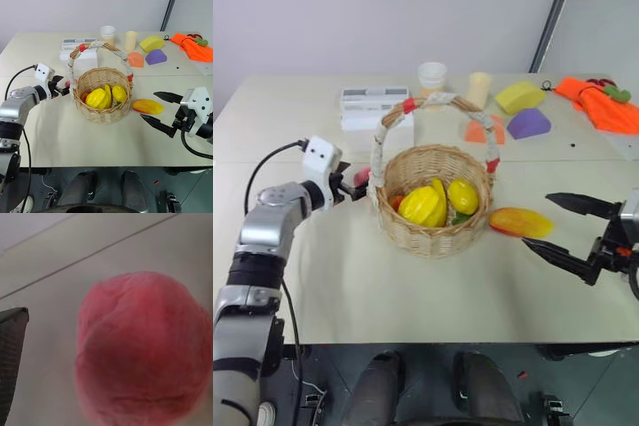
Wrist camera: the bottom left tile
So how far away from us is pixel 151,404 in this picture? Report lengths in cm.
10.2 cm
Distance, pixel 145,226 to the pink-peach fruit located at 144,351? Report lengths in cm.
14.4 cm
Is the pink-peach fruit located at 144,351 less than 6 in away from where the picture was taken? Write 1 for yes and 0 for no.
1
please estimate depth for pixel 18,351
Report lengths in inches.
3.8 in
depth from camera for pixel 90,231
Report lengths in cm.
21.8 cm
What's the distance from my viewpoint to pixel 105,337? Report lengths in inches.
4.2 in
